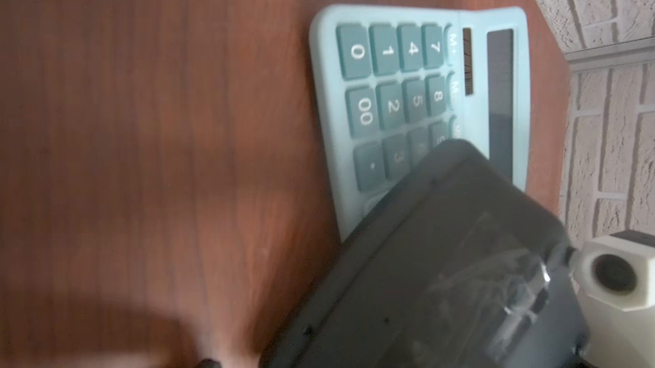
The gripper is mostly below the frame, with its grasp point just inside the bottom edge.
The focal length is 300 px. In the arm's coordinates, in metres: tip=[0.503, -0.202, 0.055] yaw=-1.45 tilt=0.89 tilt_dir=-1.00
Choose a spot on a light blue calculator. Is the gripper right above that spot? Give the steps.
Light blue calculator: pixel (424, 75)
Going straight down, the gripper lands at: (330, 355)
Error right in the picture ≈ 0.076 m
Error up in the picture ≈ 0.099 m
Picture right, in the arm's axes = (cos(yaw), sin(yaw)) = (cos(-1.45), sin(-1.45)) = (0.121, -0.993)
Picture up, in the arm's axes = (-sin(yaw), cos(yaw)) = (0.993, 0.121)
Move = error right × picture right + error up × picture up = 0.076 × (0.121, -0.993) + 0.099 × (0.993, 0.121) = (0.108, -0.063) m
Goal = tip + move = (0.503, -0.202) + (0.108, -0.063) = (0.611, -0.265) m
Distance to move = √(0.108² + (-0.063)²) = 0.125 m
Lined up (within 0.02 m)? 0.125 ≥ 0.02, so no
